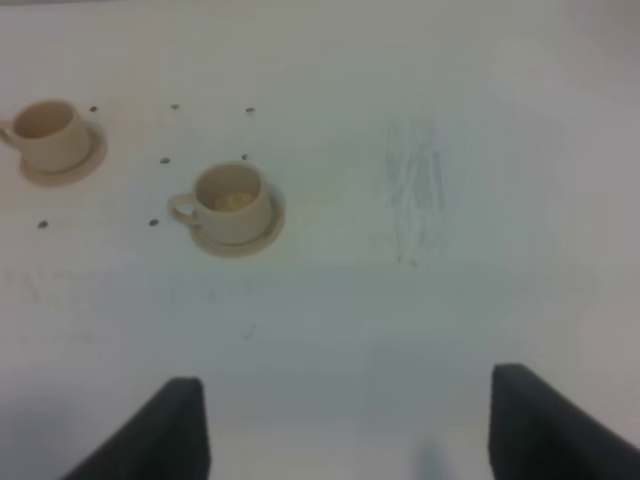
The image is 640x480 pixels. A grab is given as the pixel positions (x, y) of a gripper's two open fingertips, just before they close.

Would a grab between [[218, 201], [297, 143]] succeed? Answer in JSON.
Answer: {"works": false, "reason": "finger_hits_object"}

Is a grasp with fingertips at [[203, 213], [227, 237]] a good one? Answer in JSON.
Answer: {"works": false, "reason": "too_narrow"}

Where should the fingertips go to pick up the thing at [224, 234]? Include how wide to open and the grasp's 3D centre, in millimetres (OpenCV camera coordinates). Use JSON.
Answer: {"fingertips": [[178, 236], [282, 192]], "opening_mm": 87, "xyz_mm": [-66, -23, 461]}

